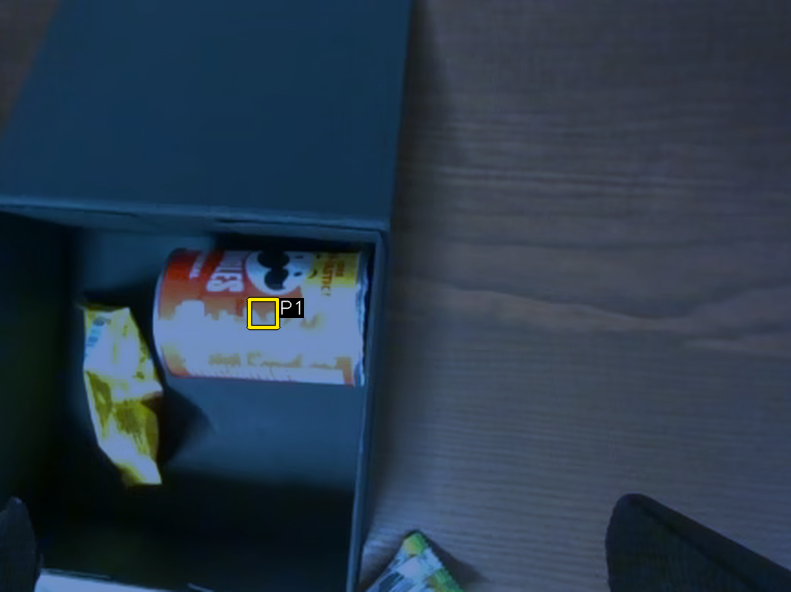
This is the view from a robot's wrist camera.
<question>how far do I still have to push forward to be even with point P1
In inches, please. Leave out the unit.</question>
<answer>7.2</answer>
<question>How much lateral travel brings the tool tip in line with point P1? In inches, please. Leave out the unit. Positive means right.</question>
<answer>-0.9</answer>
